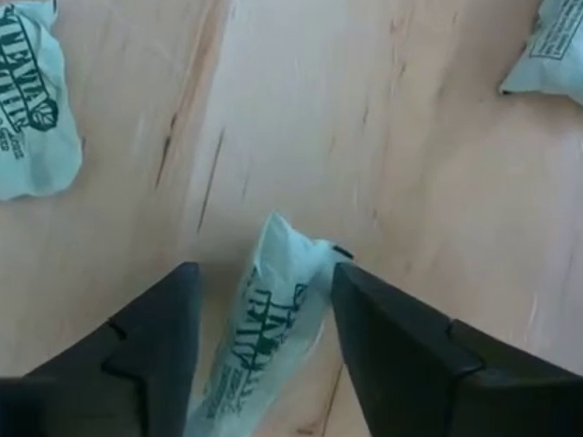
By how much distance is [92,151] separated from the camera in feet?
0.345

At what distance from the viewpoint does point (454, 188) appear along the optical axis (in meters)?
0.119

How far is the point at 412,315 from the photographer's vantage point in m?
0.081

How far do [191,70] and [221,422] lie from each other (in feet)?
0.265

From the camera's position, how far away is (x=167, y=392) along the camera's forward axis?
73mm

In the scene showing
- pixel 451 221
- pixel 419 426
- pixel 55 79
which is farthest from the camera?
pixel 451 221

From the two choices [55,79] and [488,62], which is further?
[488,62]

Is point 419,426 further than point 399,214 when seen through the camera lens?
No

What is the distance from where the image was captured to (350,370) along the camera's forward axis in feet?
0.323

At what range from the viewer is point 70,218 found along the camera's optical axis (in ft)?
0.339

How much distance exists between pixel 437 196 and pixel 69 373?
93 mm

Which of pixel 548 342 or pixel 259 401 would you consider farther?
pixel 548 342

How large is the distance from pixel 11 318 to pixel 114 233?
0.031 metres

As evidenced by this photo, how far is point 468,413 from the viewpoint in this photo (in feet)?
0.200

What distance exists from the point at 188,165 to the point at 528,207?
3.35 inches

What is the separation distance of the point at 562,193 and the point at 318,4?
7.8 centimetres

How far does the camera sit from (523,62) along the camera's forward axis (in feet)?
0.386

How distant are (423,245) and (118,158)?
7.7cm

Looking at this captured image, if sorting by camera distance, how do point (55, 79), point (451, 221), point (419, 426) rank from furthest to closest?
point (451, 221), point (55, 79), point (419, 426)

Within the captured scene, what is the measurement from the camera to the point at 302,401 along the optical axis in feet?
0.362

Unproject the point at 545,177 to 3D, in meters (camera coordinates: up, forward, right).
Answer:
(0.010, 0.123, 0.063)

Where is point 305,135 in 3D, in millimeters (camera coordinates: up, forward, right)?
(20, 114, 3)

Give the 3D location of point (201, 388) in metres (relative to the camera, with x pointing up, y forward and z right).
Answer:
(-0.040, 0.107, -0.021)
